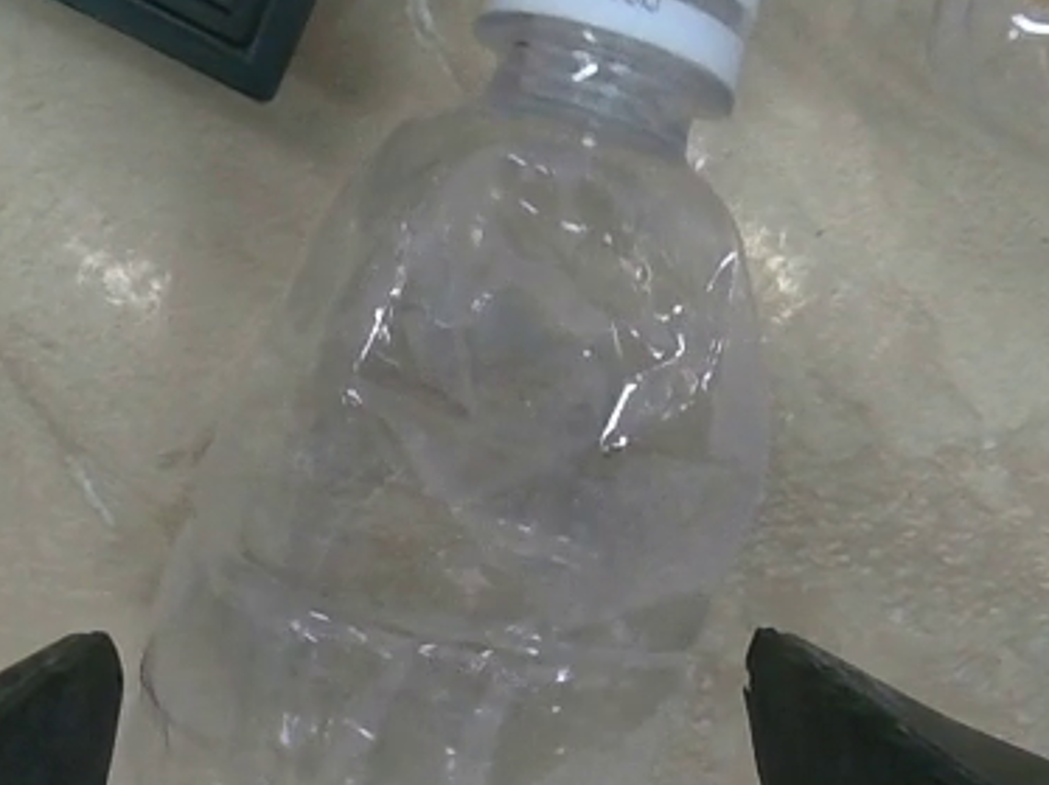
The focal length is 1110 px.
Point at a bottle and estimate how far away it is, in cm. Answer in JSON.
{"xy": [478, 492], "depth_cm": 16.2}
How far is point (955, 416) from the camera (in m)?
0.170
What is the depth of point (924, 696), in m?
0.190
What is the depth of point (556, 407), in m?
0.154
